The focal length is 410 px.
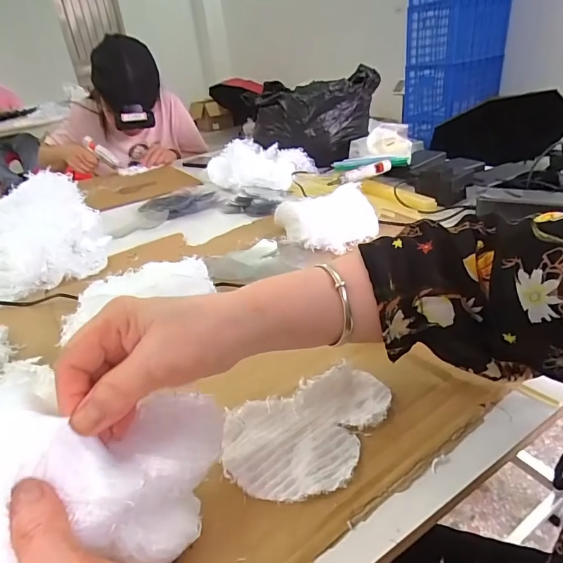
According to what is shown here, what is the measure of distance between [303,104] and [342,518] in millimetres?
929

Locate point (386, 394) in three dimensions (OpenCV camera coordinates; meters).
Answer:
(0.087, 0.093, 0.340)

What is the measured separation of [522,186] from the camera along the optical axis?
2.086ft

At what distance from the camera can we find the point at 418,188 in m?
0.749

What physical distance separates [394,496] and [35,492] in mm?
217

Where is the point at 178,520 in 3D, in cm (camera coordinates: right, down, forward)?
(-6.3, 14.5, 24.9)

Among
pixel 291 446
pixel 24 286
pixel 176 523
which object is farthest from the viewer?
pixel 24 286

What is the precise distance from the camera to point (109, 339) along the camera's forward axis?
236mm

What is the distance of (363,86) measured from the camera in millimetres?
1006

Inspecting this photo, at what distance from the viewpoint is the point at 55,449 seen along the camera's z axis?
21.6 centimetres

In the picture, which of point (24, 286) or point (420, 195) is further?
point (420, 195)

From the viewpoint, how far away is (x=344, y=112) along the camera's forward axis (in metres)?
1.004

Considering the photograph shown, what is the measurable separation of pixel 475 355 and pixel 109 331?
259 mm

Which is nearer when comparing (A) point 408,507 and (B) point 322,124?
(A) point 408,507

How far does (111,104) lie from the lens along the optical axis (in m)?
1.230

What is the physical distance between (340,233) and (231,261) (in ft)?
0.560

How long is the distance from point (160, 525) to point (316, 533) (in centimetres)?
9.7

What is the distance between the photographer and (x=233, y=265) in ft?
1.953

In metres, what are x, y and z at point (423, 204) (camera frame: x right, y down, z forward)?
(0.246, -0.133, 0.713)

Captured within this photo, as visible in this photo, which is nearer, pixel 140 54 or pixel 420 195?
pixel 420 195

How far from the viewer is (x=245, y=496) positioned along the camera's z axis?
0.929ft

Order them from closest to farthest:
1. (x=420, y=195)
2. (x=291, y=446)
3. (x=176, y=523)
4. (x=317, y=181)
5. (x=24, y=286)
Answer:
(x=176, y=523) < (x=291, y=446) < (x=24, y=286) < (x=420, y=195) < (x=317, y=181)
